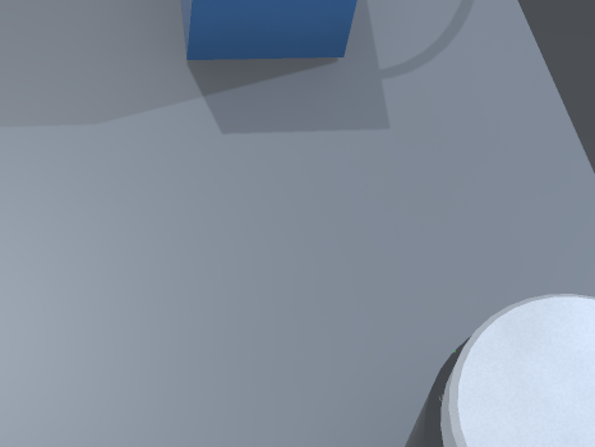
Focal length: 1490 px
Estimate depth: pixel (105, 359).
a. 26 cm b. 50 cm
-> b
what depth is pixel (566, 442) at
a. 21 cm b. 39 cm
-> b
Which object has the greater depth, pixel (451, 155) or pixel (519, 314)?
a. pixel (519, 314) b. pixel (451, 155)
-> b
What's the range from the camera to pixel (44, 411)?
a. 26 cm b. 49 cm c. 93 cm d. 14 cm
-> b
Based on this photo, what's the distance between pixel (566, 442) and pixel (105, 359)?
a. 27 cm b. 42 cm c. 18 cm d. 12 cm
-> c
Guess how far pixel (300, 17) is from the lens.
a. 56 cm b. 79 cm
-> a
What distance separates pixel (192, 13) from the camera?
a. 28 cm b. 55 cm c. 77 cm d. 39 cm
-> b
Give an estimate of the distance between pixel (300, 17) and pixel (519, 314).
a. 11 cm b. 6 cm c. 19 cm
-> c
